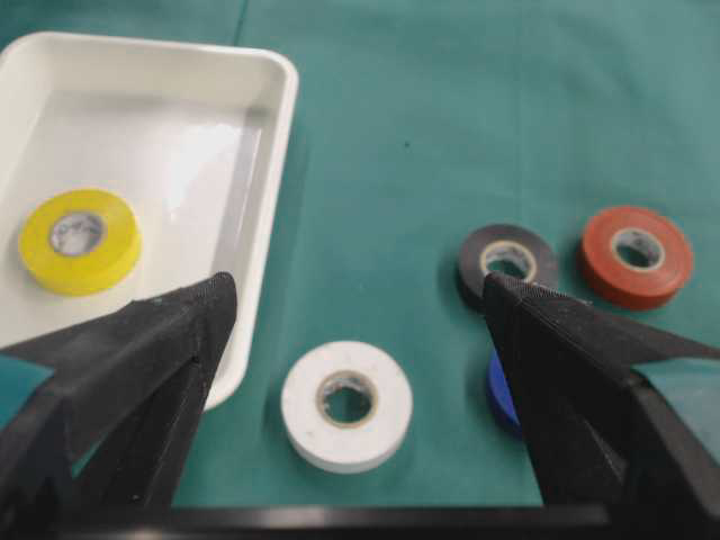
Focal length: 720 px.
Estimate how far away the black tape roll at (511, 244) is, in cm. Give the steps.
Physical span ≈ 6.5 cm
Opposite edges: (459, 274), (550, 249)
Span in pixels = √((550 − 459)² + (274 − 249)²) = 94 px
Depth = focal length × physical span / span in pixels = 720 × 6.5 / 94 = 49.8 cm
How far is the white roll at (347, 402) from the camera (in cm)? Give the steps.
Physical span ≈ 7.8 cm
Opposite edges: (347, 341), (347, 473)
Span in pixels = 473 − 341 = 132 px
Depth = focal length × physical span / span in pixels = 720 × 7.8 / 132 = 42.5 cm
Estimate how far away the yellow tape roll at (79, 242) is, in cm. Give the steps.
Physical span ≈ 7.4 cm
Opposite edges: (22, 262), (135, 224)
Span in pixels = √((135 − 22)² + (262 − 224)²) = 119 px
Depth = focal length × physical span / span in pixels = 720 × 7.4 / 119 = 44.8 cm
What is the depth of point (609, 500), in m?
0.119
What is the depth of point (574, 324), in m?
0.120
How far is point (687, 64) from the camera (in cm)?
61.5
